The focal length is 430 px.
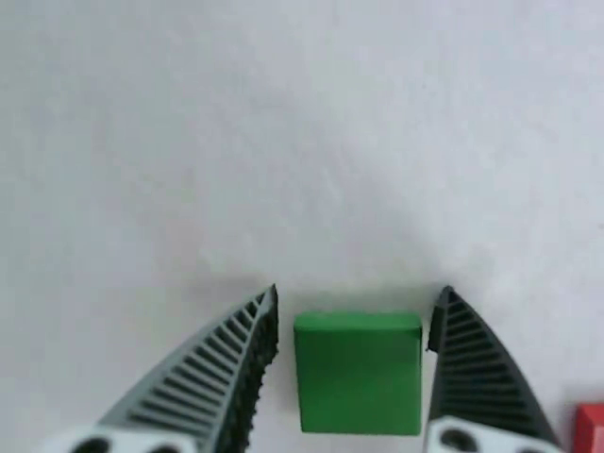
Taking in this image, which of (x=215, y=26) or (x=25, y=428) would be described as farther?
(x=25, y=428)

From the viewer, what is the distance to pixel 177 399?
0.083 meters

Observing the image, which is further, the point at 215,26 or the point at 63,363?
the point at 63,363

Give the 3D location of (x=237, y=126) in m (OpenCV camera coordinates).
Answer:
(-0.017, -0.027, 0.112)

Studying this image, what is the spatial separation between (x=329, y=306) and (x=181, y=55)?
7.8cm

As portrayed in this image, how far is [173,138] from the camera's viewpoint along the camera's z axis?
0.376 ft

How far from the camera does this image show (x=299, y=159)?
112mm

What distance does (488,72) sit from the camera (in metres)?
0.103

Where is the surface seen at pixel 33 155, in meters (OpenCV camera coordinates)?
(-0.076, -0.020, 0.120)

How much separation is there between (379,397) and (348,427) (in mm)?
13

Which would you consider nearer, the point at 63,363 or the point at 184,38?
the point at 184,38

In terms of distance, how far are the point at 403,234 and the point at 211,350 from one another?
57mm

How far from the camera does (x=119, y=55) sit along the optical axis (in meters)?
0.111

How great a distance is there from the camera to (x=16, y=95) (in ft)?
0.381

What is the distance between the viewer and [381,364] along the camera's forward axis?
0.117 meters

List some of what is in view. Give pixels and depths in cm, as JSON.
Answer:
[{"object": "green square", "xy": [357, 373], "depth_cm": 11.9}]

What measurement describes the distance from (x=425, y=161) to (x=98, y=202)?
0.298 ft

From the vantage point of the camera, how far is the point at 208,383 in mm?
88
